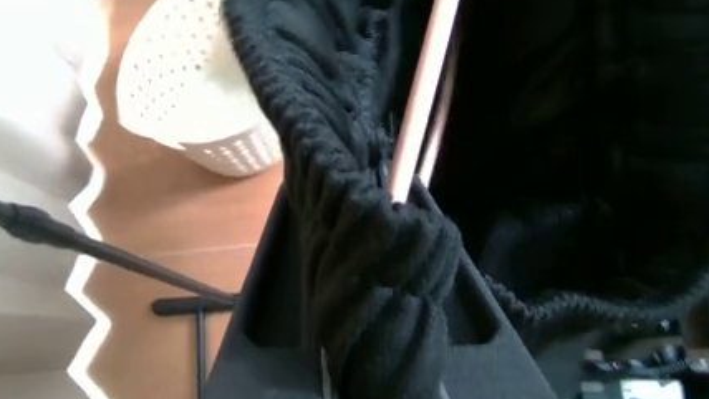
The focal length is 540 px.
Looking through the camera, point (x=189, y=388) is about 1.3 m away.
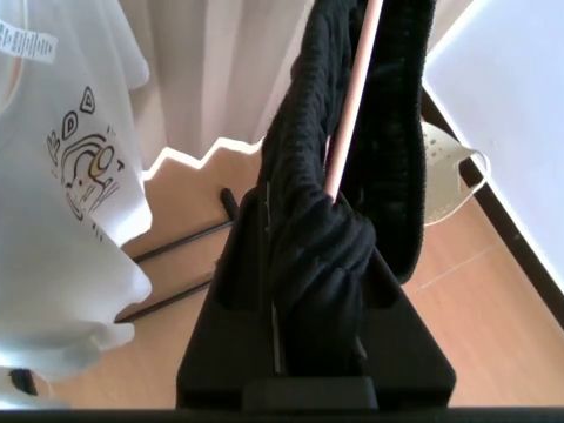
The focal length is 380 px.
Looking through the camera, point (x=155, y=259) is about 1.3 m away.
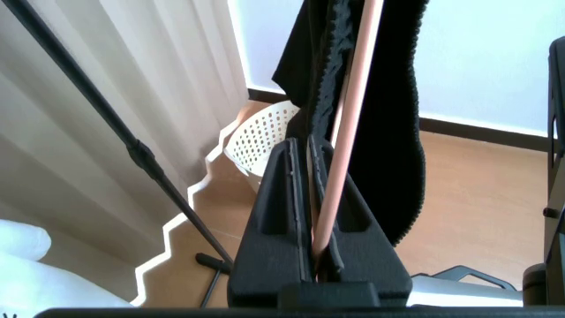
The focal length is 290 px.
Looking through the camera, point (x=146, y=136) is about 1.1 m away.
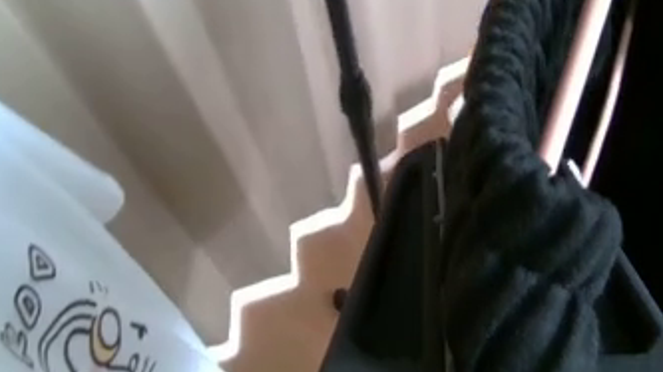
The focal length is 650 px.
Looking through the camera, point (x=275, y=339) is about 1.5 m away.
